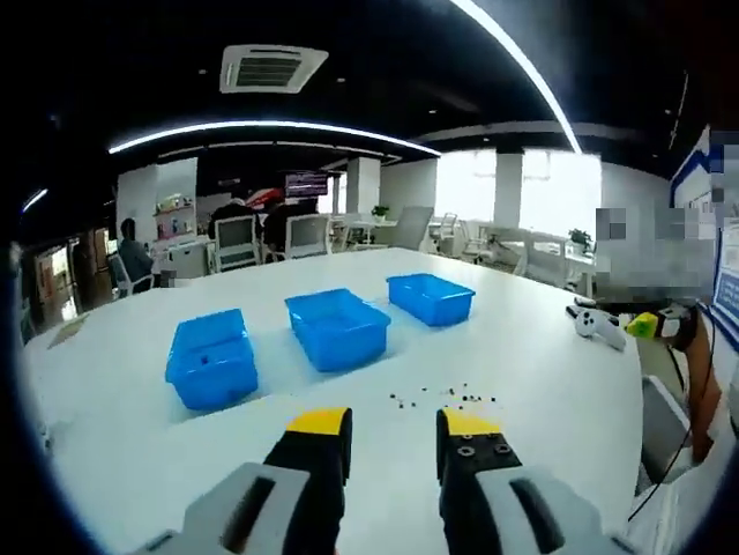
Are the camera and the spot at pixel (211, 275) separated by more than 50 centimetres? Yep.
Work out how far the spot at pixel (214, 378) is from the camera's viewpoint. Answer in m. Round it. ~0.22 metres.
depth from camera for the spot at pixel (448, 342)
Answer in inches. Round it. ~16 inches.
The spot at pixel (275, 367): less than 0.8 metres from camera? Yep.
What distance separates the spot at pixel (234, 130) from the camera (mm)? ~2767 millimetres.
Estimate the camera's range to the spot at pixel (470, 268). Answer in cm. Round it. ~95 centimetres.
